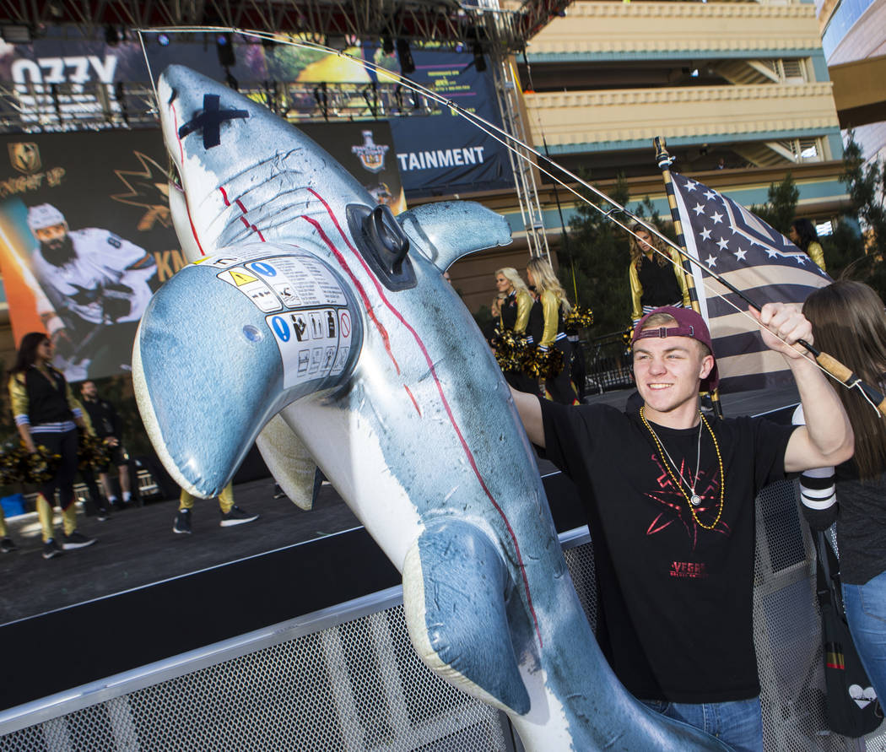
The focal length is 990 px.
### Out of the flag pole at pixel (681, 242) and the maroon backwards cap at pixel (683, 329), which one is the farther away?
flag pole

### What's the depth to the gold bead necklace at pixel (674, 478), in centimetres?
207.7

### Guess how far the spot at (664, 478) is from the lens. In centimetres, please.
207.7

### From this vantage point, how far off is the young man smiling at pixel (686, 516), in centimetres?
204.7

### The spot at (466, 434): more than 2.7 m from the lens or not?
No.

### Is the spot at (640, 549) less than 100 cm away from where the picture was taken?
No.

